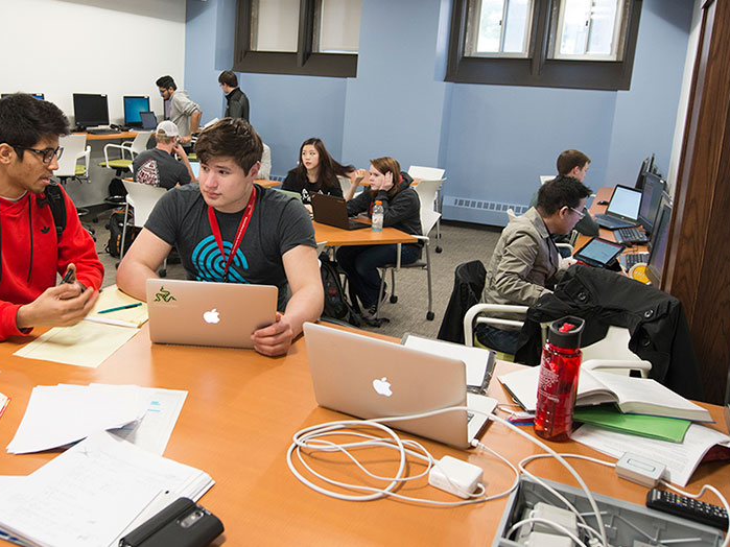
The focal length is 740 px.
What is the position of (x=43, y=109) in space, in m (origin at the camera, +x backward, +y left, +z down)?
(-2.11, 0.96, -0.49)

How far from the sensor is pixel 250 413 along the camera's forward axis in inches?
63.1

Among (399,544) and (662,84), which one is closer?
(399,544)

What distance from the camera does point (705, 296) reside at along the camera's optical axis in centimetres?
255

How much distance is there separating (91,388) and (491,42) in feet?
25.0

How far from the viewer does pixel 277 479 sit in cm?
135

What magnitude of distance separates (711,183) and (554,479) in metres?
1.38

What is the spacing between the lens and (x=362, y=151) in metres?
8.52

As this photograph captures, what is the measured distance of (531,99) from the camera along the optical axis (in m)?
8.13

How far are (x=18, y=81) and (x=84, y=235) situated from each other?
18.4 ft

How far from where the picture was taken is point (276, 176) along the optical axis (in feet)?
31.4

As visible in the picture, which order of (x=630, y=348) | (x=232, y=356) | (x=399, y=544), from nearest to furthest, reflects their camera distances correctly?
1. (x=399, y=544)
2. (x=232, y=356)
3. (x=630, y=348)

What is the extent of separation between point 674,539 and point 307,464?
2.08 feet

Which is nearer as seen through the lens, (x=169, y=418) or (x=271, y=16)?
(x=169, y=418)

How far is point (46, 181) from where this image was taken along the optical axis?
2.13m

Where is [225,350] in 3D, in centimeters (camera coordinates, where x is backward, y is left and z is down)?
(-196, 38, 21)

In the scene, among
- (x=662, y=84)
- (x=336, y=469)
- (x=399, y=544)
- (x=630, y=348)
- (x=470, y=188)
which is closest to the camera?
(x=399, y=544)

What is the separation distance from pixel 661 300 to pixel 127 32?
7.62 meters

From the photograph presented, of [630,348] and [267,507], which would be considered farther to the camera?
[630,348]

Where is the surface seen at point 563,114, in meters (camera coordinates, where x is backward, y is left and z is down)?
(-8.03, -2.03, -1.65)

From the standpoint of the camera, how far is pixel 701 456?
1.55 metres

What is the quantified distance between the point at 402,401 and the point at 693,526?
0.54 meters

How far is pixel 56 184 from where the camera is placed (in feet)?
7.61
